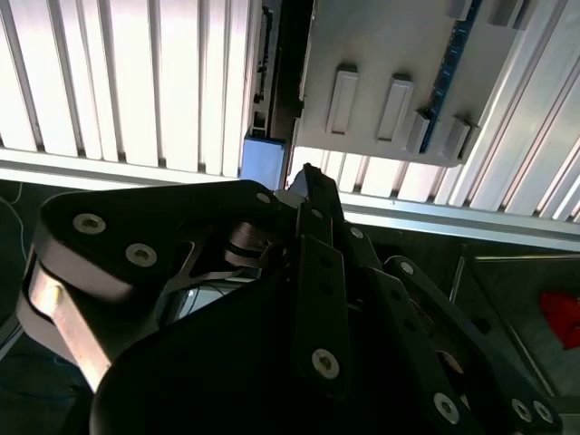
the depth at the table at (137,82) (centimetres)?
Answer:
31.6 cm
Quick one: depth of the disk at (265,162) (centimetres)?
Answer:
18.3 cm
the spot at (45,378) or the spot at (101,345) nearer to camera
Answer:
the spot at (101,345)
For this image, determine the depth of the spot at (156,362). I need it in centimetres.
Answer:
6.0 cm
How long would a straight line from the spot at (156,362) to the disk at (265,162) be (centimetres)?
Answer:
13.4 cm
What's the distance to the spot at (525,82) from the camera position (centimetres)?
Answer:
30.9 cm
